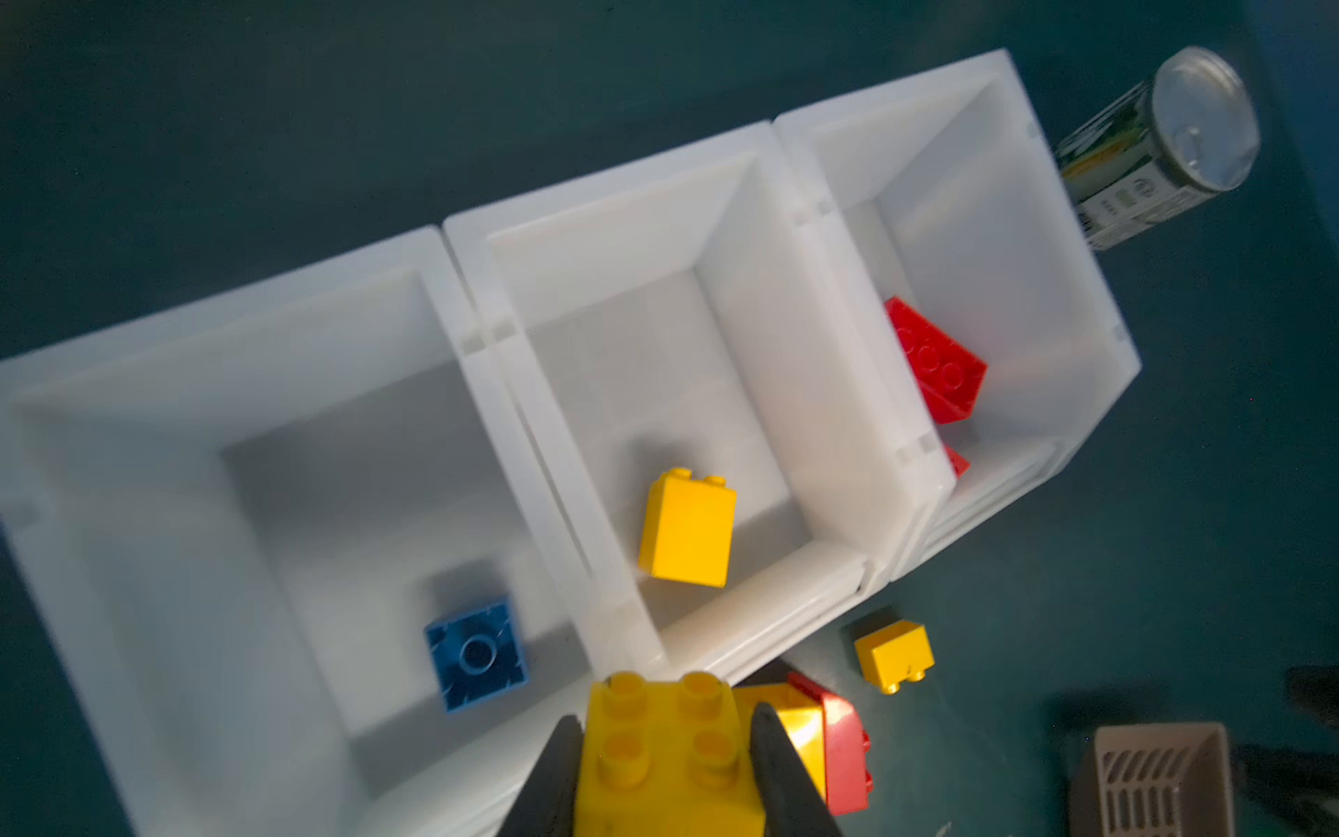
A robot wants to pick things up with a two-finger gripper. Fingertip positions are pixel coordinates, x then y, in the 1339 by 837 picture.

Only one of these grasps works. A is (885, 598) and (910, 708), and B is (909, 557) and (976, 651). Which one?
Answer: A

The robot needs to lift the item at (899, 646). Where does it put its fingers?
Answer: [[879, 608], [903, 704]]

